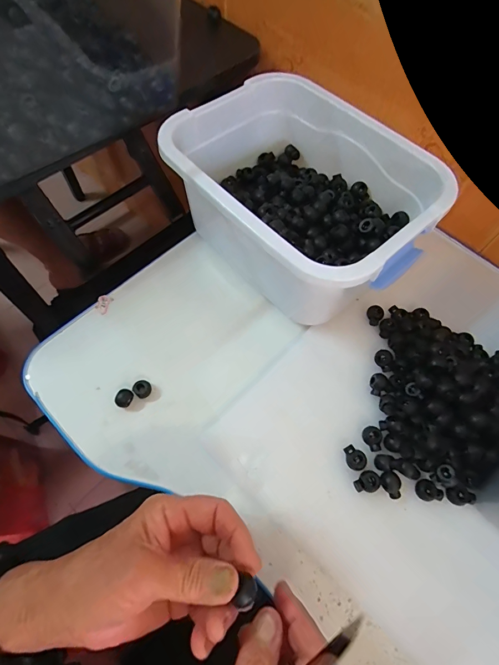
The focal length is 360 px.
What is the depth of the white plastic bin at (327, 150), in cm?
38.0
